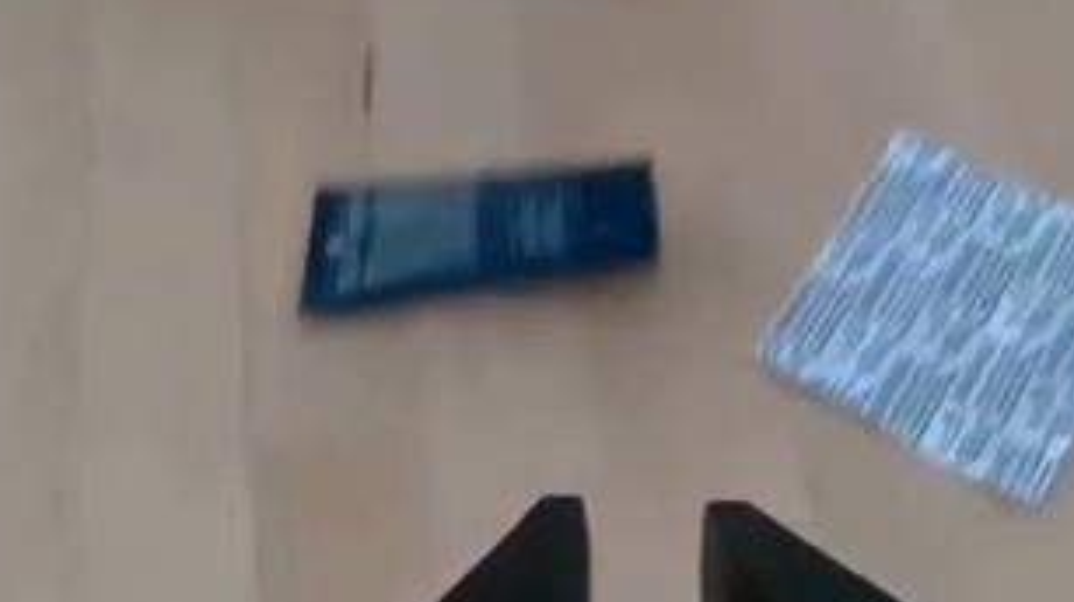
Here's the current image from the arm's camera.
Actual length of the tube, please. I need it in cm. No need to be exact. Number only. Answer: 10
Give the depth of the blister pack relative to the camera. I need it in cm. No need to be exact. Number only. Answer: 31
What's the camera's distance to the tube? I need it in cm. No need to be exact. Number only. Answer: 31
